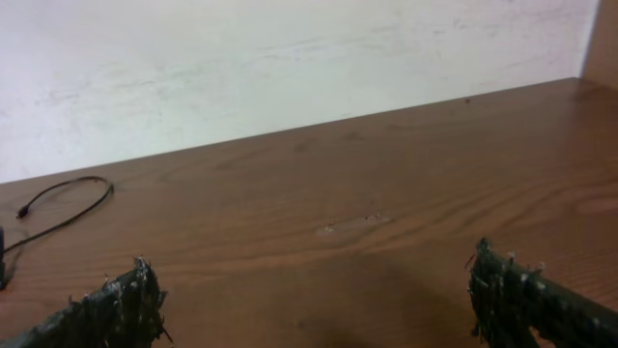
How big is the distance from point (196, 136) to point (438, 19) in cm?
48.0

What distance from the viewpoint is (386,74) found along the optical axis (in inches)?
22.22

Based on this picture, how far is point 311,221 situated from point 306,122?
27.8cm

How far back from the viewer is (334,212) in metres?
0.377

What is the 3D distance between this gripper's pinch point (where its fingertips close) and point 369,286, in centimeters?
20.7

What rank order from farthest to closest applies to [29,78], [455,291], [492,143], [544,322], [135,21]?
[29,78] → [135,21] → [492,143] → [455,291] → [544,322]

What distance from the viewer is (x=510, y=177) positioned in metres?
0.376

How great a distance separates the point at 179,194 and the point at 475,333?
1.344ft

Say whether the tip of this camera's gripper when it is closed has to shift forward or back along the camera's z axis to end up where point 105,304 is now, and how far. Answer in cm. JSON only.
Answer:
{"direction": "back", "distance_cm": 2.3}

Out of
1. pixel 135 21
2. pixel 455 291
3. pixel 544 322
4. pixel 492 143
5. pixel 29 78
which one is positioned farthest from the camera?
pixel 29 78

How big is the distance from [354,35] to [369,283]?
1.357 feet

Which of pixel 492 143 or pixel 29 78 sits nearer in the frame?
pixel 492 143

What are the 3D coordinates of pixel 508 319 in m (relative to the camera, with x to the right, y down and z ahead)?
(0.053, 0.039, 0.081)

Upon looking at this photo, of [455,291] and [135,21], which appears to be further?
[135,21]

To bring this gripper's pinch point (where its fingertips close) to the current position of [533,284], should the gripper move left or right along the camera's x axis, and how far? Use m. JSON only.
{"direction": "right", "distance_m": 0.051}

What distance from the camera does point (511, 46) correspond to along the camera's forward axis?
55.3 centimetres

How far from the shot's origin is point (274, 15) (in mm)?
506

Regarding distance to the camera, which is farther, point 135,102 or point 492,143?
point 135,102

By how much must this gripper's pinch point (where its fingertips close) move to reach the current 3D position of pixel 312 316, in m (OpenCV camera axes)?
(0.006, 0.088, 0.172)

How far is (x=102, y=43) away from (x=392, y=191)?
1.692 ft

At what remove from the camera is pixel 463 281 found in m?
0.270

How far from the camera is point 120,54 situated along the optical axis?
520 mm

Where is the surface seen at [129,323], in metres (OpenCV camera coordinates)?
(-0.046, 0.039, 0.080)

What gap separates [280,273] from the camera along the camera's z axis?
31.3cm

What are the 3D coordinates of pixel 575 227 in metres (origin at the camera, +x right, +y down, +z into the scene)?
(0.259, 0.053, 0.297)

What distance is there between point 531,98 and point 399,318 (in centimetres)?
50.3

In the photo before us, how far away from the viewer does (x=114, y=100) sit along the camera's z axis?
1.827 ft
